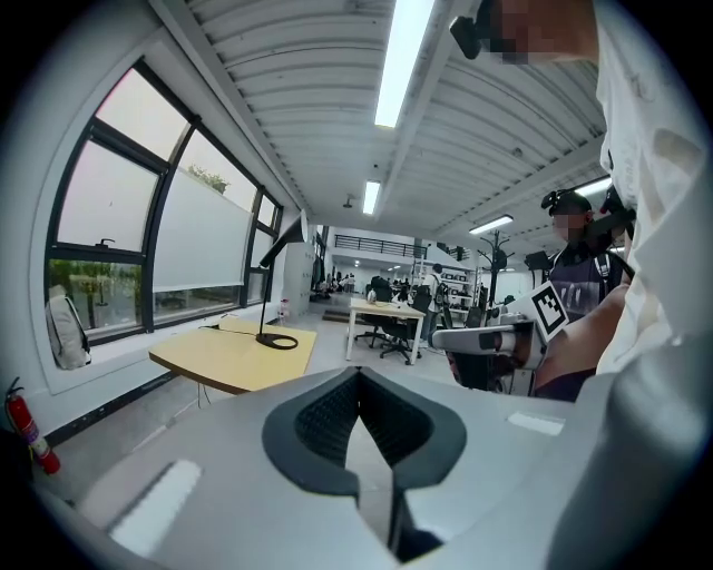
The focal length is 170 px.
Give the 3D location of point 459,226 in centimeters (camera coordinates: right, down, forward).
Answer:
(242.3, -138.7, 350.3)

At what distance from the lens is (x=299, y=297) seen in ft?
11.36

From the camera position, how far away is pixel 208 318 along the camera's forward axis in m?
1.71

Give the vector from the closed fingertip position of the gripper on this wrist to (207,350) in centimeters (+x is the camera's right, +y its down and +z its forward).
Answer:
(-60.3, 20.7, 40.9)

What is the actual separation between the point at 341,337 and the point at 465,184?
342.9 centimetres

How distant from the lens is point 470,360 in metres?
0.19

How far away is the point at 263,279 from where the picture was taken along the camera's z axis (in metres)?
3.35

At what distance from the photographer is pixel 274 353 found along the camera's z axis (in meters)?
0.64

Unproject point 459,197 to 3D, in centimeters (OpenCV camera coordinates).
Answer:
(192.1, -164.3, 266.1)

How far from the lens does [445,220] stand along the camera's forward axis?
383.1 centimetres

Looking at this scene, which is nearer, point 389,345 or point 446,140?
point 446,140

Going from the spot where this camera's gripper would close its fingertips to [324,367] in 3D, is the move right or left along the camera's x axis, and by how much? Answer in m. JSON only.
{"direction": "left", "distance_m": 0.399}

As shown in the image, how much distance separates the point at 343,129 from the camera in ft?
5.25

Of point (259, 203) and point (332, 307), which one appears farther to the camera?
point (332, 307)

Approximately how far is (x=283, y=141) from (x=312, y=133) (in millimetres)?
482

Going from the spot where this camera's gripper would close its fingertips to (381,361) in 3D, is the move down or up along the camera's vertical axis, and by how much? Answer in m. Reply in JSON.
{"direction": "down", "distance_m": 1.016}

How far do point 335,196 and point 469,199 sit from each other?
272.5cm

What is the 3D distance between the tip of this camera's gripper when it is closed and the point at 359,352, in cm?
253.3

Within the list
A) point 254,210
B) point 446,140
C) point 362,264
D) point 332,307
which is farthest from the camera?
point 362,264

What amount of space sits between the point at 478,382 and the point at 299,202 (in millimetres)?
4123

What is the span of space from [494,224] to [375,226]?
9.559 ft

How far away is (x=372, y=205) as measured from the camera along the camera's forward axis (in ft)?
9.53

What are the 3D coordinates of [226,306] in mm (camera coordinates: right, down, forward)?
(-1996, 331, 2207)

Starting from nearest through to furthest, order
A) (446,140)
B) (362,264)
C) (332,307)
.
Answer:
(446,140)
(332,307)
(362,264)

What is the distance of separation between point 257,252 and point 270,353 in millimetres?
2833

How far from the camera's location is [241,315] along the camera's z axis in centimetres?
216.2
